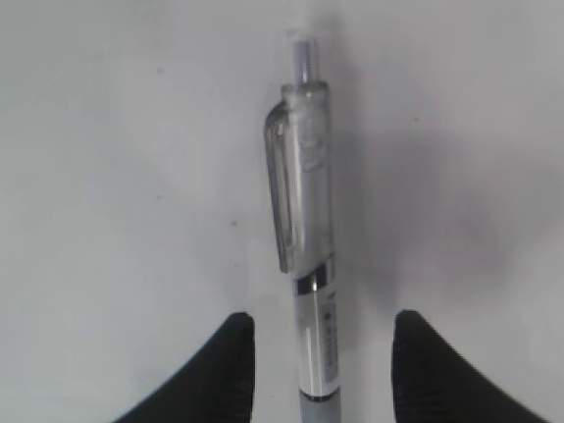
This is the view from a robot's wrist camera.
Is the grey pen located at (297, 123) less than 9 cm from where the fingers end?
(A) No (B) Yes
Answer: (B)
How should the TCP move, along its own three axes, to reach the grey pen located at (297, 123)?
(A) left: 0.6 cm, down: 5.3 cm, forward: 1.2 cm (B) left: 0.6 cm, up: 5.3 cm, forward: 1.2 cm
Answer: (B)
